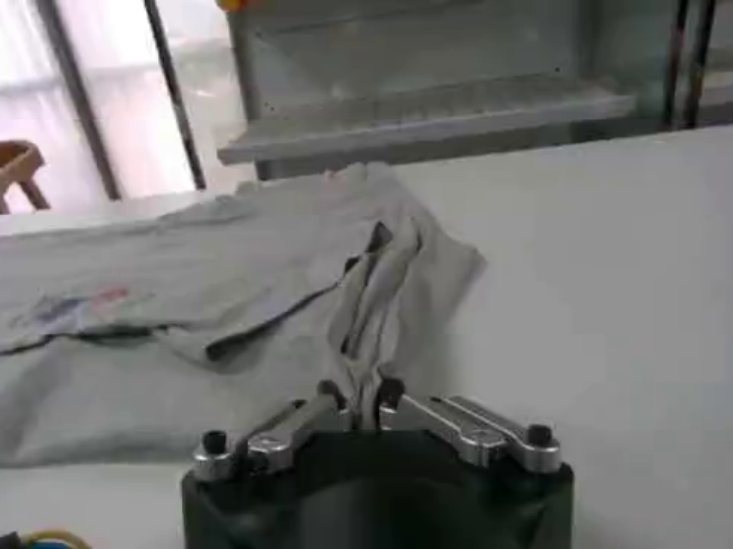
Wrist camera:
Q: Can you tell how far the counter seen at (657, 269) is from the camera, in cm? A rough figure will do.
A: 30 centimeters
Q: Let me know the depth of the spot at (578, 351). Answer in cm. A rough figure will do.
A: 24 centimeters
Q: Need the closer of the spot at (136, 99) and the spot at (708, 321) to the camera.
A: The spot at (708, 321)
